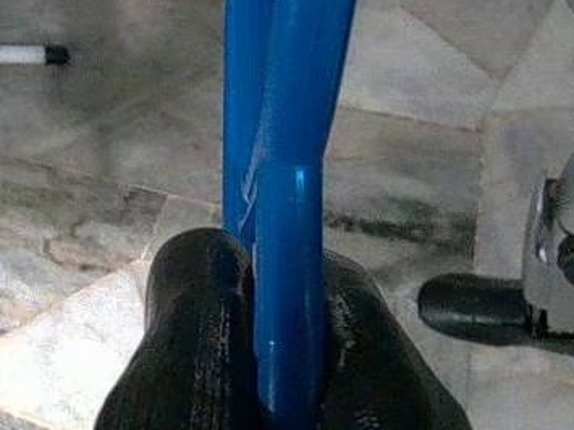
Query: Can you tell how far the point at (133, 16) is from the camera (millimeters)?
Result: approximately 893 millimeters
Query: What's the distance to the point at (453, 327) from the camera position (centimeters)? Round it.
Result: approximately 71 centimeters
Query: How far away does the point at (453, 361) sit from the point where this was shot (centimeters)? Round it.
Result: approximately 71 centimeters
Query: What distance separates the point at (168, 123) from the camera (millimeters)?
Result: approximately 832 millimeters
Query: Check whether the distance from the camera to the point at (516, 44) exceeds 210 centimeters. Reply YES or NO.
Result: NO
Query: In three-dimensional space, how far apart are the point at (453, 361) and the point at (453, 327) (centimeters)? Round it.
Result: approximately 4 centimeters
